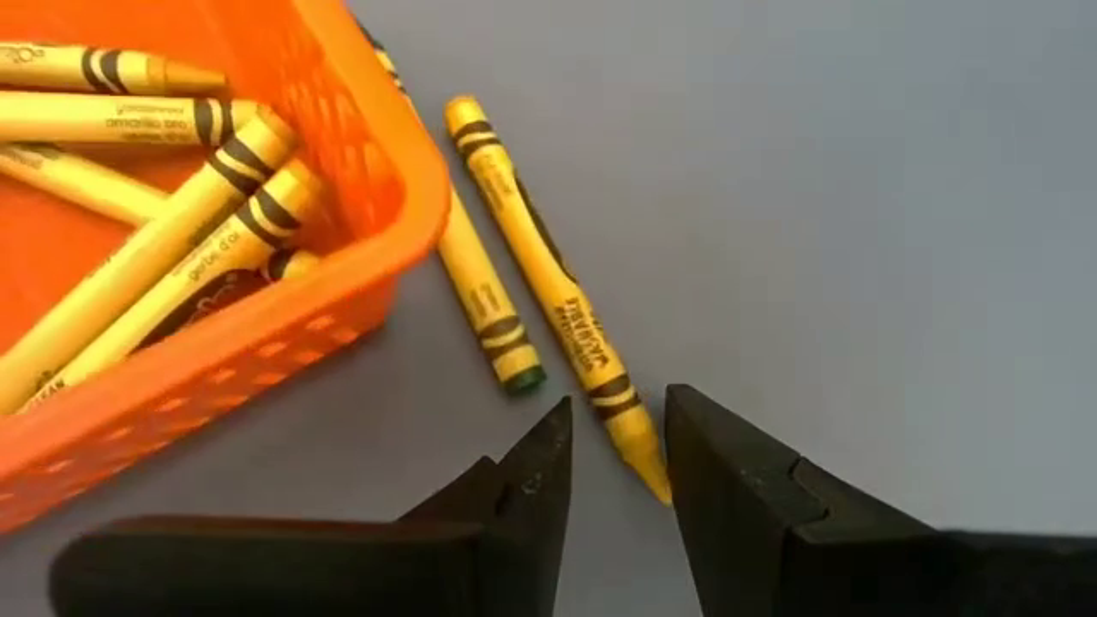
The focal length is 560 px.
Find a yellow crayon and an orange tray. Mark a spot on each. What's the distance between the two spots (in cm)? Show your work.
Yellow crayon: at (592, 353), depth ≈ 10.8 cm
Orange tray: at (340, 110), depth ≈ 7.5 cm
Gap in the image plane ≈ 5.1 cm
Depth gap = 10.8 - 7.5 = 3.3 cm
Total distance = sqrt(gap in the image plane^2 + depth gap^2) = sqrt(5.1^2 + 3.3^2) = 6.1 cm
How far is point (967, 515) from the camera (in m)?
0.114
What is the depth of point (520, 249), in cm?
11.3
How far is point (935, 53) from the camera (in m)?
0.145
